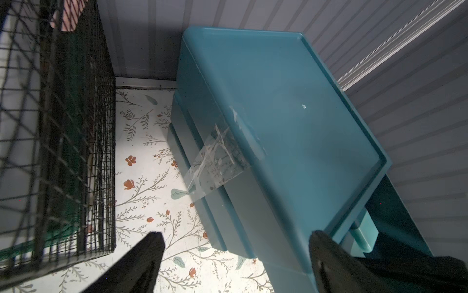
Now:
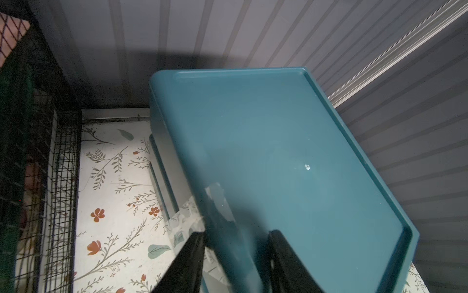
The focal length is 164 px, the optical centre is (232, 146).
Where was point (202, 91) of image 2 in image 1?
[228, 38]
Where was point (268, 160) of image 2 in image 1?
[274, 90]
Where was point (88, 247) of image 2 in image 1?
[124, 184]
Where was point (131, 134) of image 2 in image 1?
[155, 100]
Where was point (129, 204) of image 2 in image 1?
[155, 155]
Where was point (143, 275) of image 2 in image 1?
[167, 210]
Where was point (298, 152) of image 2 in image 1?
[298, 91]
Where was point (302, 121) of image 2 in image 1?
[303, 72]
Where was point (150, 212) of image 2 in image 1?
[172, 164]
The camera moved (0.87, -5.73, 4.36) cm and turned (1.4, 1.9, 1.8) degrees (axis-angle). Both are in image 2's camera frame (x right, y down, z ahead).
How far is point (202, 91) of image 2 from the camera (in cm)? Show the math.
Same point in image 1: (228, 38)
Lens distortion: small, but non-square pixels can throw off triangulation
Estimated depth ≈ 11.9 cm
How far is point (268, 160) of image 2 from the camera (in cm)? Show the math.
Same point in image 1: (274, 90)
Lens distortion: small
With the camera's turn undone = (274, 90) rotated by (-1.4, -1.9, -1.8) degrees = (266, 94)
Parallax in y = 94 − 160 = -66 px
Pixels from centre = 94 − 146 = -52 px
Depth = (focal length × move down − pixels from centre × move ahead) ÷ parallax = (164 × (-5.73) − (-52) × 4.36) ÷ (-66) = (-939.72 − (-226.72)) ÷ (-66) = -713 ÷ (-66) = 10.8 cm
